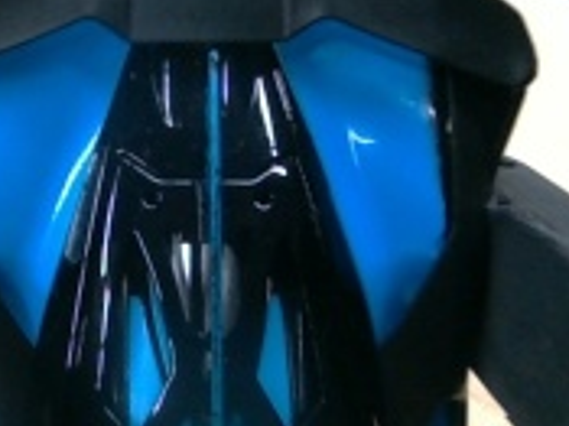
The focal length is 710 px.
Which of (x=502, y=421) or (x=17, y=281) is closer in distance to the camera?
(x=17, y=281)

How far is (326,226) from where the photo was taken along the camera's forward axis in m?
0.076

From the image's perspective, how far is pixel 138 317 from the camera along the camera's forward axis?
2.86 inches

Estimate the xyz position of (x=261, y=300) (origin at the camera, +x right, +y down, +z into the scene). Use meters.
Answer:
(-0.003, 0.009, 0.076)

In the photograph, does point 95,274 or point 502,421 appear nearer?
point 95,274

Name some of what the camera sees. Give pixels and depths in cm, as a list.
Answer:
- toy car (212,242): 7.3 cm

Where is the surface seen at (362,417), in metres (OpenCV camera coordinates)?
(0.008, 0.021, 0.081)

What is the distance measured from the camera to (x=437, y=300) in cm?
8.0

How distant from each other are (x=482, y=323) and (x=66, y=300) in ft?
0.152

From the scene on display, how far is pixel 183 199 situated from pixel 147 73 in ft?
0.044

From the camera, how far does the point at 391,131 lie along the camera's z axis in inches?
3.02

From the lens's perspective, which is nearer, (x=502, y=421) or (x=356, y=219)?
(x=356, y=219)

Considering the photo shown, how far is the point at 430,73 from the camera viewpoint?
0.246 ft

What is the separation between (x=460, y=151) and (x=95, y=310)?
0.134ft

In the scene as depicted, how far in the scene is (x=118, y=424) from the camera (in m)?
0.075

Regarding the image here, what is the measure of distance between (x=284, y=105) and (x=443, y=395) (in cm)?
3.5

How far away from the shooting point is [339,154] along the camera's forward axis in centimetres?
7.6

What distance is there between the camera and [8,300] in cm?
6.7
